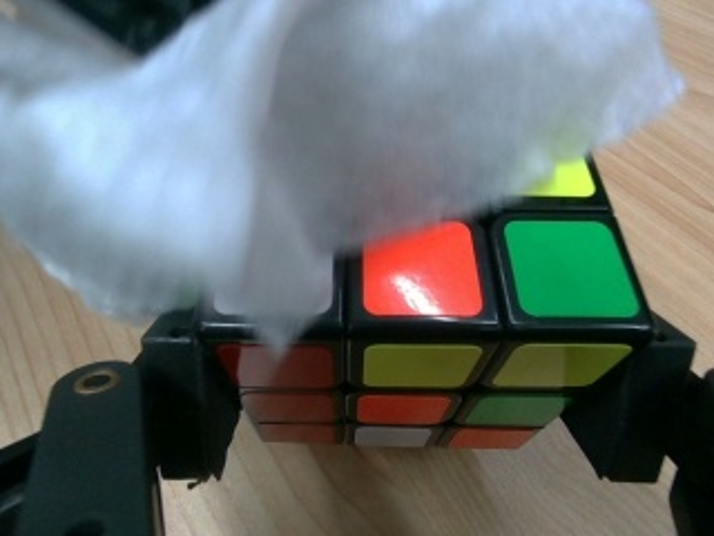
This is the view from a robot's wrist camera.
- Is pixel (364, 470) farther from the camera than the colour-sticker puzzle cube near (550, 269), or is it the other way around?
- Pixel (364, 470) lies farther out.
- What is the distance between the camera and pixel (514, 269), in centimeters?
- Pixel (514, 269) sits about 5.8 centimeters away.
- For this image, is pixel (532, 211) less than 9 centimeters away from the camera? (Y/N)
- Y
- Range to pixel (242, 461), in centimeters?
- It's roughly 12.3 centimeters from the lens.
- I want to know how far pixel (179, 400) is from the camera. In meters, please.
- 0.062 meters or so.
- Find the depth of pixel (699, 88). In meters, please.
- Pixel (699, 88) sits about 0.223 meters away.
